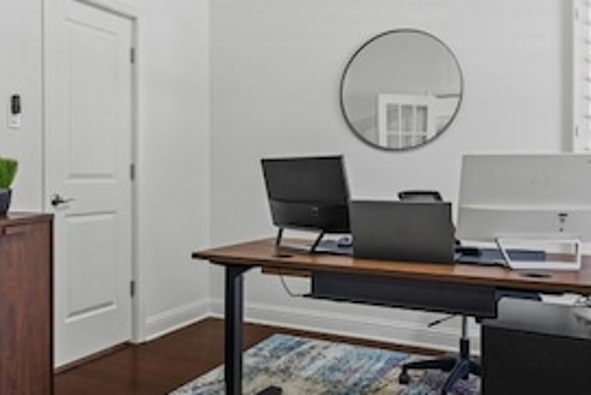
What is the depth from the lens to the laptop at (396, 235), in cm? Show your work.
Opposite edges: (350, 230), (454, 232)
Actual size across the line of sight ≈ 38.6 cm
Apparent size = √((454 - 350)² + (232 - 230)²) = 104 px
Focal length ≈ 620 px
Depth = focal length · actual size / apparent size = 620 · 38.6 / 104 = 230.1 cm
